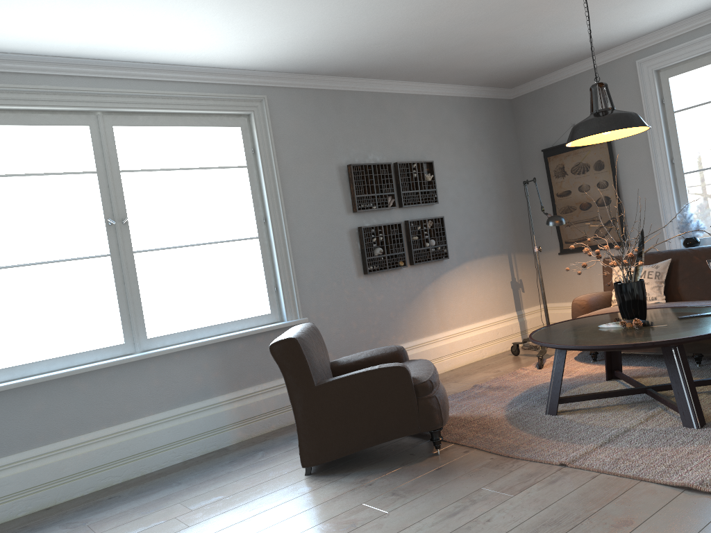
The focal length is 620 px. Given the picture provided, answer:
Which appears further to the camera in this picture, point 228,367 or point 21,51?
point 228,367

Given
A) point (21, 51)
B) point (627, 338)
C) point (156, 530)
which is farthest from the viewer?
point (21, 51)

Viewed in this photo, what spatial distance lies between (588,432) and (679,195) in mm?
3171

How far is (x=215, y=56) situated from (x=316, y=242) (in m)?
1.62

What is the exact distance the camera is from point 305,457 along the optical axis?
345cm

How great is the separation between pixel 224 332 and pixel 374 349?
1.16 meters

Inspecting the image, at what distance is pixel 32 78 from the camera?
3878 mm

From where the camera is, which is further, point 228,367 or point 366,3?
point 228,367

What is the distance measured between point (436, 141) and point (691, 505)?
167 inches

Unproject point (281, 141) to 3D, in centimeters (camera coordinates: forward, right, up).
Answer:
(495, -59, 97)

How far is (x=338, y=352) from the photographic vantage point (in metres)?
5.09

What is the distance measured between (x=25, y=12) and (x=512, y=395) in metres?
3.85

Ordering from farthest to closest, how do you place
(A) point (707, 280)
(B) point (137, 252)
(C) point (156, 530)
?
(A) point (707, 280), (B) point (137, 252), (C) point (156, 530)

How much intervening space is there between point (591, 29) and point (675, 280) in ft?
7.15

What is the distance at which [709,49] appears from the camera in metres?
5.20

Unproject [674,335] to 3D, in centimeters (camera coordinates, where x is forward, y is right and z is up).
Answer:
(329, 171, -39)

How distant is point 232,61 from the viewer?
177 inches

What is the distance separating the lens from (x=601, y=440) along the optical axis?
322 cm

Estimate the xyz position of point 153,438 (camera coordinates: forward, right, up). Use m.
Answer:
(4.07, -1.33, -1.17)

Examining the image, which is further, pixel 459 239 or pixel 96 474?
pixel 459 239

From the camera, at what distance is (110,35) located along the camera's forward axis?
12.2ft

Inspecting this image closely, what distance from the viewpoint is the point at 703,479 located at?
8.34 ft

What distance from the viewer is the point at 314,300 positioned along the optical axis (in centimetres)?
500
